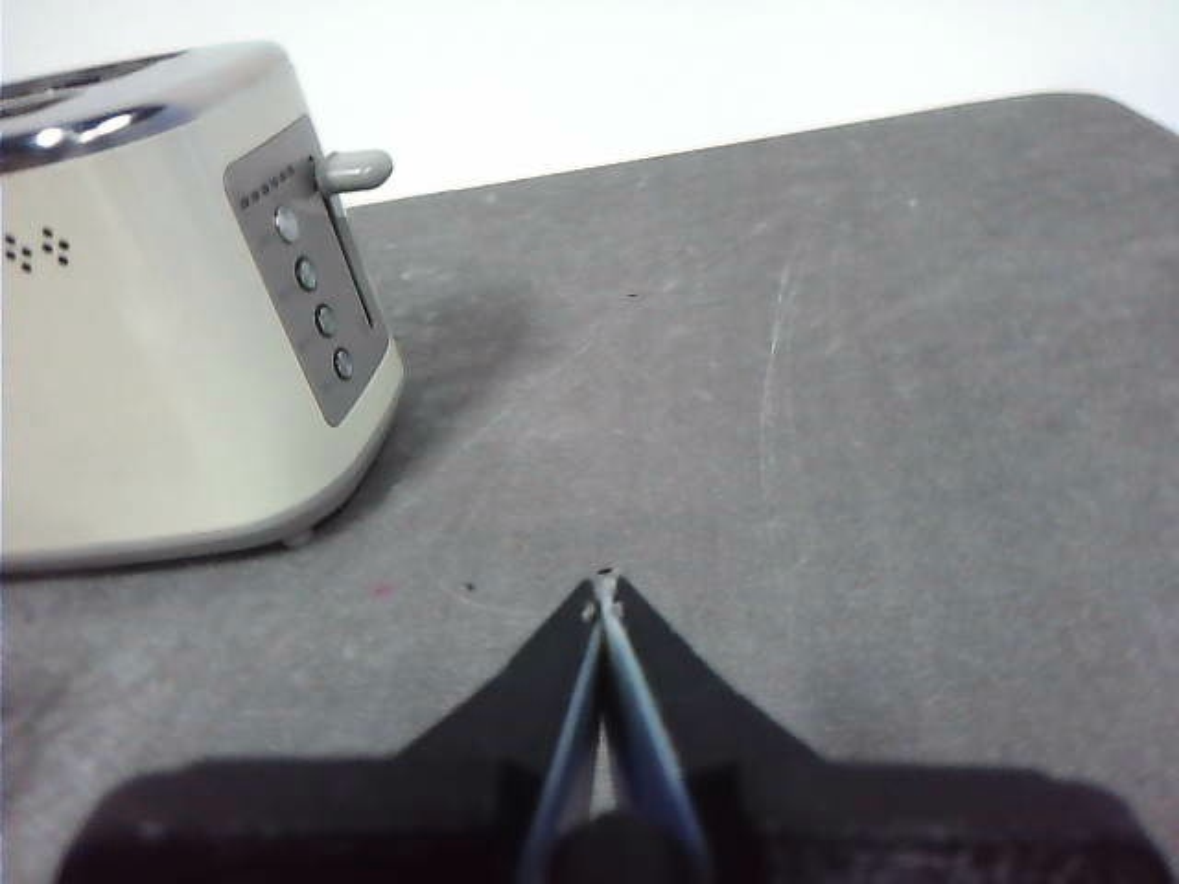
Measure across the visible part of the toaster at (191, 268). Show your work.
Physical size ≈ 20.1 cm
Edge pixels: (178, 54), (209, 554)
Apparent size = √((209 − 178)² + (554 − 54)²) = 501 px
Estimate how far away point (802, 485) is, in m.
0.332
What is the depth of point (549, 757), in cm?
8.0
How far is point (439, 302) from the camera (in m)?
0.554
